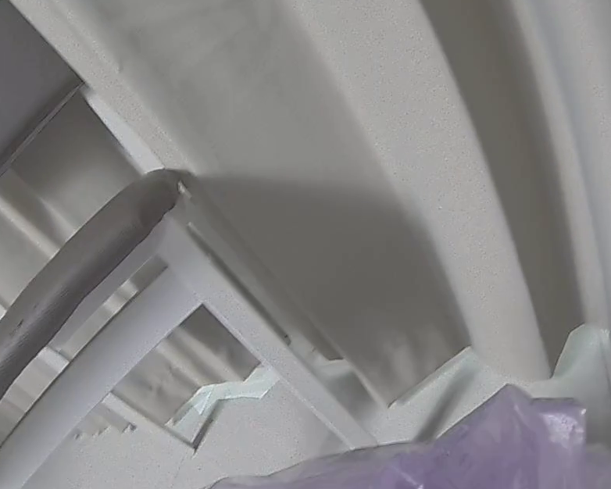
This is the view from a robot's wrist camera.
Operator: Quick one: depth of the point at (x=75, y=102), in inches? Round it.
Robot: Depth: 23 in.
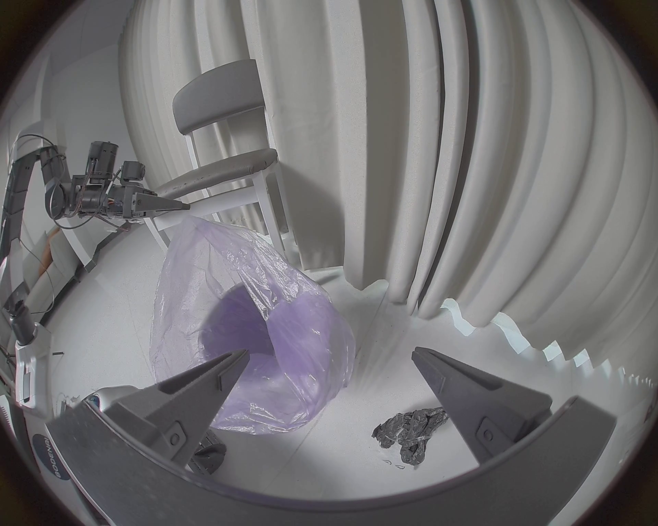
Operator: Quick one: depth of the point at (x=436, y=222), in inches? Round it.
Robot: Depth: 11 in.
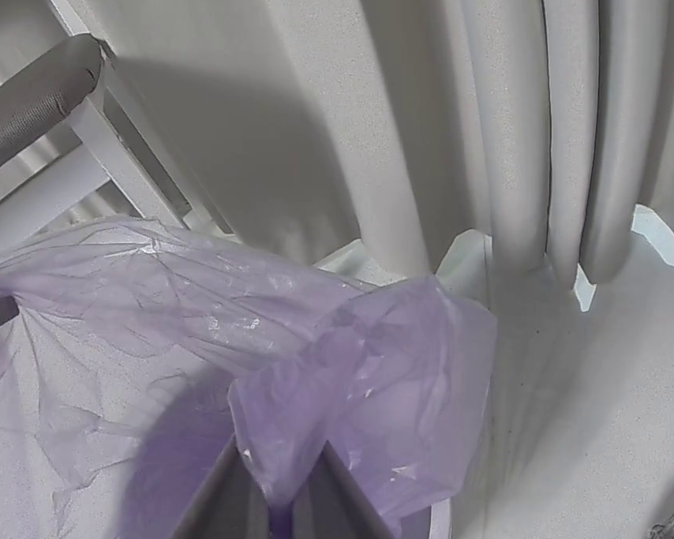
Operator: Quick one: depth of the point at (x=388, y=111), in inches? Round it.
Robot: Depth: 13 in.
